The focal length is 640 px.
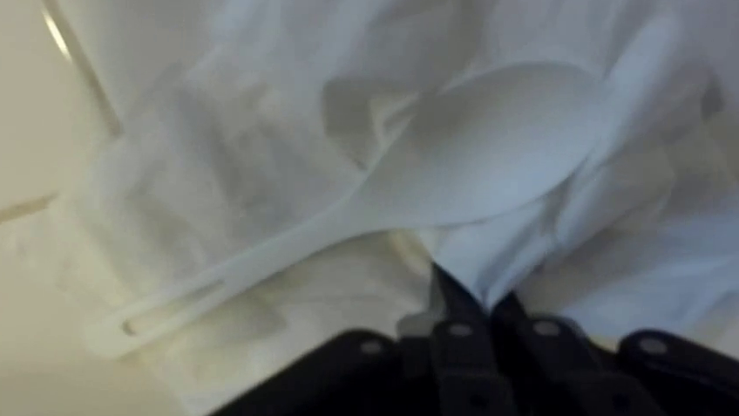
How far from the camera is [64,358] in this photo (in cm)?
18.5

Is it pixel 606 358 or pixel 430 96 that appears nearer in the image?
pixel 606 358

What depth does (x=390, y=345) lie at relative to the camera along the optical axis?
0.398 feet

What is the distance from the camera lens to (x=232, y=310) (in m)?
0.176

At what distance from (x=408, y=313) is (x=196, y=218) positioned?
0.202 ft

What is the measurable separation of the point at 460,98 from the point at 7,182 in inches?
4.57

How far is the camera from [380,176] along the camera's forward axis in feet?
0.517

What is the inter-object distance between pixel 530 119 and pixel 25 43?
0.387 feet

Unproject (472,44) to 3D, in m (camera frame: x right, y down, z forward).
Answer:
(0.023, -0.037, 0.146)

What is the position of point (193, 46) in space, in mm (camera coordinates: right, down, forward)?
(-41, -37, 147)

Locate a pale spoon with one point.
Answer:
(442,169)

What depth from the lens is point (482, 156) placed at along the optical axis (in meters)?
0.153

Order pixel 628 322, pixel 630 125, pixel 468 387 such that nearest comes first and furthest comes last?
pixel 468 387 < pixel 630 125 < pixel 628 322

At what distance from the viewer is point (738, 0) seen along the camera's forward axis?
0.142 meters

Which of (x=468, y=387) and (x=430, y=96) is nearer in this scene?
(x=468, y=387)

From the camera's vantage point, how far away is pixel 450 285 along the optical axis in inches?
5.97

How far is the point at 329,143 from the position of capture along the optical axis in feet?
0.510

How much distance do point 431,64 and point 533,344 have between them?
0.066 meters
